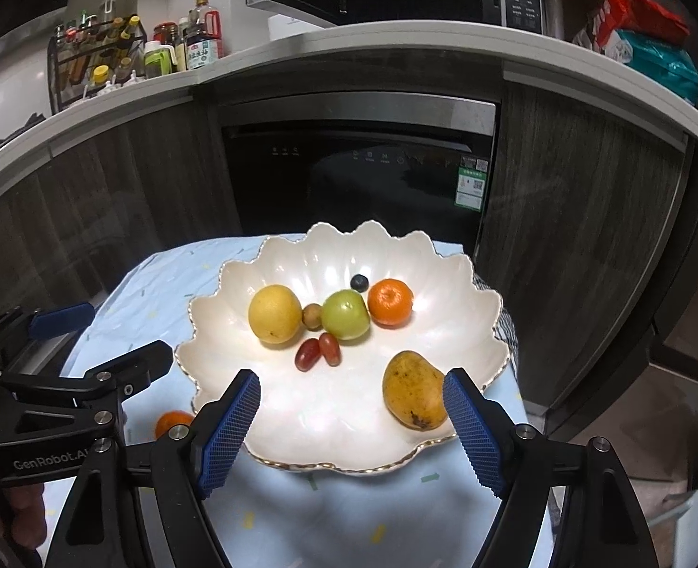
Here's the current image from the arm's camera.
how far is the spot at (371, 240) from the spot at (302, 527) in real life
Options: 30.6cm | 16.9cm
30.6cm
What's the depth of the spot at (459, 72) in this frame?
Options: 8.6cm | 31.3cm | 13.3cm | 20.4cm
31.3cm
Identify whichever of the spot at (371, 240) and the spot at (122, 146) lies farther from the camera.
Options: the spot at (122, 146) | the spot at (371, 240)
the spot at (122, 146)
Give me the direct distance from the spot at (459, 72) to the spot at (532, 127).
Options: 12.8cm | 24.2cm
12.8cm
